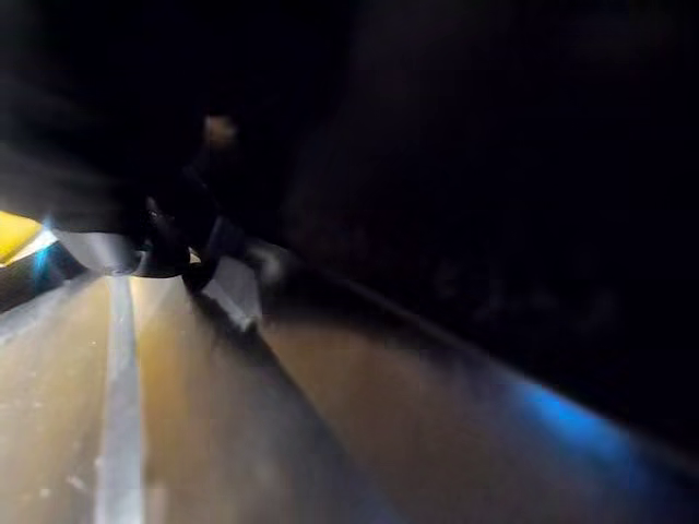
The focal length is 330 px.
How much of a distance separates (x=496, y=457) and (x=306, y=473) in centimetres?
4.8

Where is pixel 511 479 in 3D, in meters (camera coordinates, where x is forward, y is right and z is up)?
(0.072, 0.038, -0.045)

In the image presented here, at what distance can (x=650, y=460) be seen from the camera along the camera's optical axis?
0.066m

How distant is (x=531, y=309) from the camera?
87 mm

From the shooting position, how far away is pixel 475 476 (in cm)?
7.5

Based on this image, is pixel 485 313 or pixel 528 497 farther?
pixel 485 313

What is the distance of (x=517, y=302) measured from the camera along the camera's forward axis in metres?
0.089

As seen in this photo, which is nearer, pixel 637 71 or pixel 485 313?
pixel 637 71

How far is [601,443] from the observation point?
71 millimetres

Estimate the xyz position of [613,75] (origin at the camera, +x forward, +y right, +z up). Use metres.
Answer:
(0.062, 0.052, 0.038)

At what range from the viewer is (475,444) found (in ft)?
0.259

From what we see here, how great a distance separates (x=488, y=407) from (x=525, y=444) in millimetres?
11

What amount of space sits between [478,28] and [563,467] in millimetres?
98

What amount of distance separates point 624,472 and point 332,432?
6.6 cm

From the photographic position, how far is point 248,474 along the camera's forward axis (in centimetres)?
9.4

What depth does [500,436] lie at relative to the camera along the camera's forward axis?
7.9cm

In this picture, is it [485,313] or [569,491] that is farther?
[485,313]

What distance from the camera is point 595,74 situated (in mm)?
63

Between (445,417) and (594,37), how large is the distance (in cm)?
8.9

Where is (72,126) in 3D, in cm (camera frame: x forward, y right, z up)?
(8.5, -6.9, 3.9)

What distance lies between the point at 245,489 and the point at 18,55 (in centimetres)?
11.8
